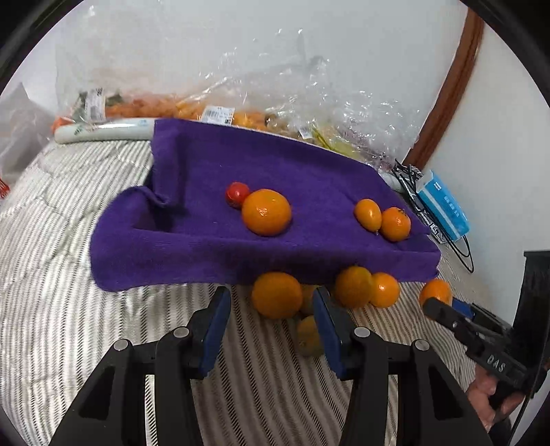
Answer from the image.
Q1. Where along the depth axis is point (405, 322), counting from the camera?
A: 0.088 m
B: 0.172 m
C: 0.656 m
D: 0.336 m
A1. B: 0.172 m

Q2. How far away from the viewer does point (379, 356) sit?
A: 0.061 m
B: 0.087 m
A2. A: 0.061 m

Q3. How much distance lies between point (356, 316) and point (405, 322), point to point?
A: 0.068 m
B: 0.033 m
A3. A: 0.068 m

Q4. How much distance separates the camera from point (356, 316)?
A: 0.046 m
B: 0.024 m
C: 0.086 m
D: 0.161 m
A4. D: 0.161 m

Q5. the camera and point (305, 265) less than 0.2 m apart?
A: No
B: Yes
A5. B: Yes

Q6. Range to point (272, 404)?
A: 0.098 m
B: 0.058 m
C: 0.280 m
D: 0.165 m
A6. A: 0.098 m

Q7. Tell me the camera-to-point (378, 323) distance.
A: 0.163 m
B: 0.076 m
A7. A: 0.163 m

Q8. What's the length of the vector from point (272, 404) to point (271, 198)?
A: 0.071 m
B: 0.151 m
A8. B: 0.151 m

